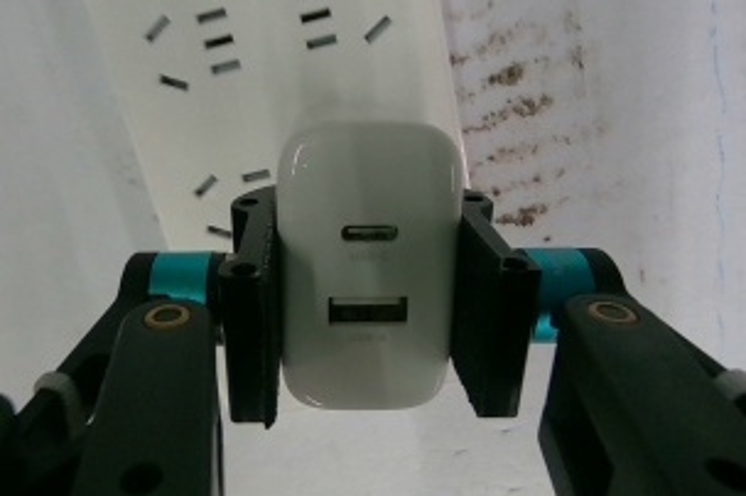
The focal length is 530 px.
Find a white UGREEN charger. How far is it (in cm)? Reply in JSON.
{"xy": [371, 175], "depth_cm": 9.4}
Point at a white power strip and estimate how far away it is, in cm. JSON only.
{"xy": [271, 33], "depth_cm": 13.2}
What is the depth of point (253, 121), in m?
0.139
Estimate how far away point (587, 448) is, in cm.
6.9
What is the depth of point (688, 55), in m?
0.155
